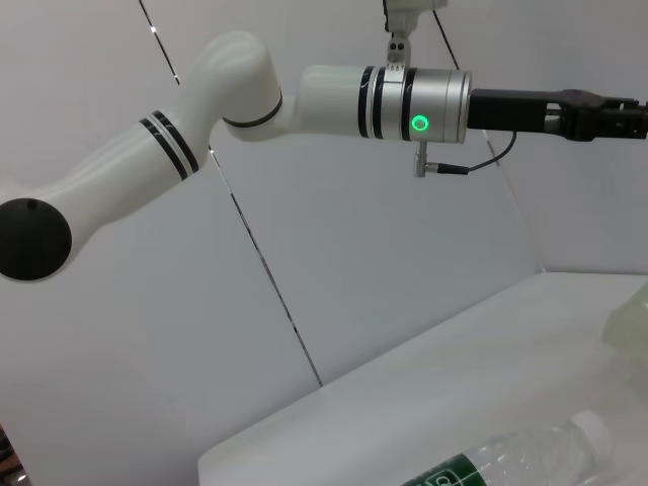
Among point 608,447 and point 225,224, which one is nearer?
point 608,447

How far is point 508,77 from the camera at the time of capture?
84.5 centimetres

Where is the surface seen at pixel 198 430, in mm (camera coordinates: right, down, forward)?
(-181, 256, 846)

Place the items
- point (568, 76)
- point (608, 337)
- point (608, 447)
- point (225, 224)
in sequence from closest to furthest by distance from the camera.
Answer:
point (608, 447) → point (608, 337) → point (568, 76) → point (225, 224)

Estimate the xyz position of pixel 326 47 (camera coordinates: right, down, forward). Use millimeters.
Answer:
(-6, -283, 883)

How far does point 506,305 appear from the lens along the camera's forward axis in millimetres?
892

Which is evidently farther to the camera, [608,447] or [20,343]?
[20,343]

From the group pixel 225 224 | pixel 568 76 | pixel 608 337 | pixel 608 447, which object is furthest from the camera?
pixel 225 224

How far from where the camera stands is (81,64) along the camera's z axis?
797mm

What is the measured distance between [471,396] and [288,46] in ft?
1.750

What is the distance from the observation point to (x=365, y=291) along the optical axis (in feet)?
2.974

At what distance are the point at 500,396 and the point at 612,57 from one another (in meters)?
0.383

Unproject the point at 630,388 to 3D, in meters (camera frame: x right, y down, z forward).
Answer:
(0.257, 0.124, 0.531)

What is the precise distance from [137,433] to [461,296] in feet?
1.659

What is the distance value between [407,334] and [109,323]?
1.389ft

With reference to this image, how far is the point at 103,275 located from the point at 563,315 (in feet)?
1.937

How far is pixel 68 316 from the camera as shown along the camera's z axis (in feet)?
2.631

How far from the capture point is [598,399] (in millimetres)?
536

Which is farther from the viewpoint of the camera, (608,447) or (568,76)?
(568,76)

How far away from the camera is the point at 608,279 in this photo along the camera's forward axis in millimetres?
818

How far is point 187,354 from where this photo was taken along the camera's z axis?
84.1 centimetres

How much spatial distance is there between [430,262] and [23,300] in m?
0.564

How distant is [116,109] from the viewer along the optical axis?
811 mm
